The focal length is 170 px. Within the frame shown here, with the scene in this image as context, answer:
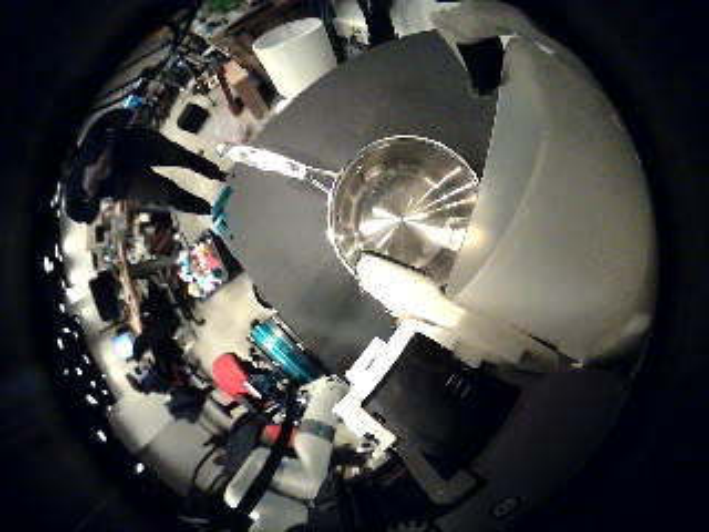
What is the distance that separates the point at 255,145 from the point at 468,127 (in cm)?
39.6

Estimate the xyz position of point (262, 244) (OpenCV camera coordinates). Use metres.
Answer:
(-0.172, -0.033, 0.295)

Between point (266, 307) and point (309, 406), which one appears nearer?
point (309, 406)

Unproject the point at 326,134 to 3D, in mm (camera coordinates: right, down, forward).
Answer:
(-47, -219, 245)

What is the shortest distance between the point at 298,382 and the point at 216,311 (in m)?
1.69

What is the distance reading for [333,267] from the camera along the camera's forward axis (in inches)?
10.90

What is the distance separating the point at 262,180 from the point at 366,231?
0.22 metres

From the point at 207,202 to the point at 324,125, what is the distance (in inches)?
60.17

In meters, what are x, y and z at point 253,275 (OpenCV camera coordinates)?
(-0.202, 0.027, 0.310)

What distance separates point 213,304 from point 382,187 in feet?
6.84

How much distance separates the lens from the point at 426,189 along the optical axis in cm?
21.7

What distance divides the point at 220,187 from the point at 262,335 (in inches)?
55.80

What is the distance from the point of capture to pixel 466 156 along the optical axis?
0.682 feet

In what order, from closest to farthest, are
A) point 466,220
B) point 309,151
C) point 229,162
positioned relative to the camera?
point 466,220 < point 309,151 < point 229,162

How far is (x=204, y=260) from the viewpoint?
1.00m

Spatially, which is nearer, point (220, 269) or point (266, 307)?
point (220, 269)

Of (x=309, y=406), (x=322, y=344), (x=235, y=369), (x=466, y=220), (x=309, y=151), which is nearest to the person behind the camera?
(x=466, y=220)

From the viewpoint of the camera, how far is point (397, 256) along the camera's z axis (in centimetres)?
23.3

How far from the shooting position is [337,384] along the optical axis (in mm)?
403

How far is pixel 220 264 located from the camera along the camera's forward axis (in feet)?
3.21

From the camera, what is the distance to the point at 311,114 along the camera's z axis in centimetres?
24.2

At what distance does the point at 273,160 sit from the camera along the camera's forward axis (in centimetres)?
15.3

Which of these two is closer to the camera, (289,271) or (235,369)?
(289,271)
